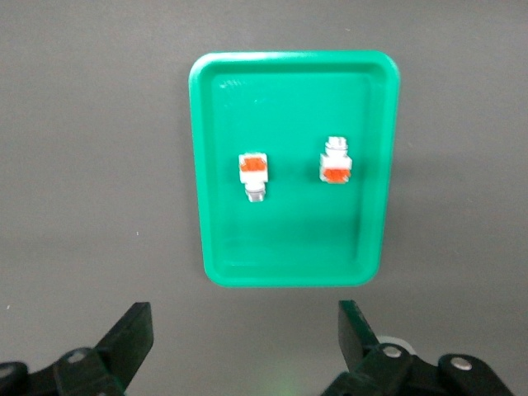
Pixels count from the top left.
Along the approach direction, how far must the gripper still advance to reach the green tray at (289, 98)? 28.3 cm
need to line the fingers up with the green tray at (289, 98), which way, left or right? right
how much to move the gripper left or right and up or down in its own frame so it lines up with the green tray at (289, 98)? right: 4.0 cm, up: 17.7 cm
